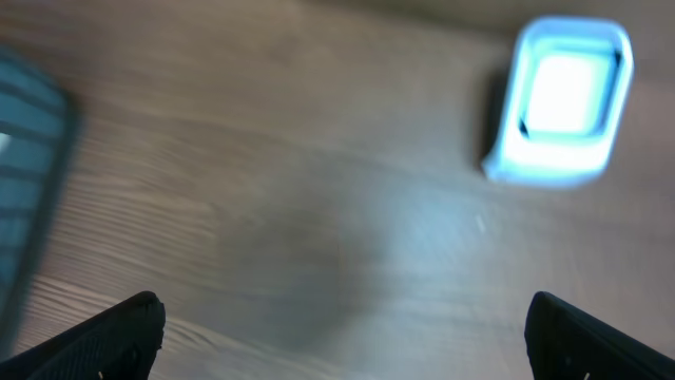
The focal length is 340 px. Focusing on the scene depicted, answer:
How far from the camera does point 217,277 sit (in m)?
0.347

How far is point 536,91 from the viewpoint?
28.0 centimetres

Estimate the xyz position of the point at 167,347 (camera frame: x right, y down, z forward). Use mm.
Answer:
(-173, 159, 343)

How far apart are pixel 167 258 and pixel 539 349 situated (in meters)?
0.351

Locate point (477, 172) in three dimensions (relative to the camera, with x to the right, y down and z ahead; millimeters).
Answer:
(138, -18, 342)

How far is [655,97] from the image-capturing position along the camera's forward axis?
339 mm

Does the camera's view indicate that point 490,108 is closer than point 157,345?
No

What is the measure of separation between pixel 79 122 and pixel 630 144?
1.888 feet

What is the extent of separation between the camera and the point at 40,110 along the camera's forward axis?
33.8 centimetres

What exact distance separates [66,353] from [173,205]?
319 millimetres

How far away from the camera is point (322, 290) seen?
34.0cm

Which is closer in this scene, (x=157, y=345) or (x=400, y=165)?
(x=157, y=345)

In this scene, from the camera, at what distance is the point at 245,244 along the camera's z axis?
34.9 centimetres

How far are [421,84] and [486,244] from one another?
173 millimetres

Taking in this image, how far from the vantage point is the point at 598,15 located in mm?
345

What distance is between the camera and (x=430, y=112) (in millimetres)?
351

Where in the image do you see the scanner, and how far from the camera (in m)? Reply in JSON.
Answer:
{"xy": [558, 100], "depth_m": 0.279}

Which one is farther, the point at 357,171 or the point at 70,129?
the point at 70,129
